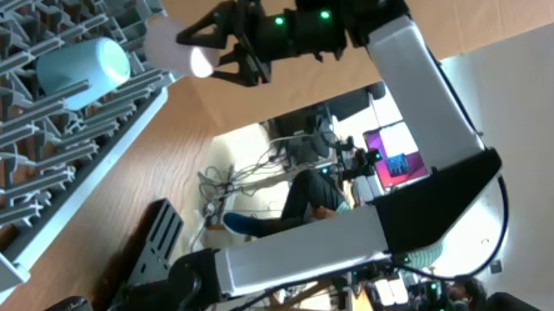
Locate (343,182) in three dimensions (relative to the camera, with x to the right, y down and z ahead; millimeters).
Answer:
(391, 163, 2380)

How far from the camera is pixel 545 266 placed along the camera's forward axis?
4.22 metres

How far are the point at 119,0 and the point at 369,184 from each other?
1.93 metres

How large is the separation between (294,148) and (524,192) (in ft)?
7.87

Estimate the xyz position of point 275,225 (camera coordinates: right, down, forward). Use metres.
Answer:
(-0.005, 0.348, 2.003)

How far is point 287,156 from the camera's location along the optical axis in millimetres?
3050

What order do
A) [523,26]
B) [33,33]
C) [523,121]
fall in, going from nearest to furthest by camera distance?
[33,33] → [523,26] → [523,121]

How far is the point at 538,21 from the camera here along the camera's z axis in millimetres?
789

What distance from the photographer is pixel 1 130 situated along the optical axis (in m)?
0.45

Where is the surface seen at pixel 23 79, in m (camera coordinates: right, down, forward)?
(-0.298, -0.089, 0.486)

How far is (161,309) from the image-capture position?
48.5cm

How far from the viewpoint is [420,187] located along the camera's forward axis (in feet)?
1.39

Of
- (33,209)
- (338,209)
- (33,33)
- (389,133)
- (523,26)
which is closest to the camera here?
(33,209)

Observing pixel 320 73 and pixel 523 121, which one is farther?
pixel 523 121

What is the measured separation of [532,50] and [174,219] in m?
3.38

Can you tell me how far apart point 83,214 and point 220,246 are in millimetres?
1968

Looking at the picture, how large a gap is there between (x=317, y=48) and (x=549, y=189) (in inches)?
163.45

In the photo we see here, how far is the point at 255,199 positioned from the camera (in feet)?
9.74

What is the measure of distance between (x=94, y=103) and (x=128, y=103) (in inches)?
2.07

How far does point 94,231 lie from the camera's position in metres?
0.53

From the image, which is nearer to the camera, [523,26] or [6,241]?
[6,241]

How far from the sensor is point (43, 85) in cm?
49.2
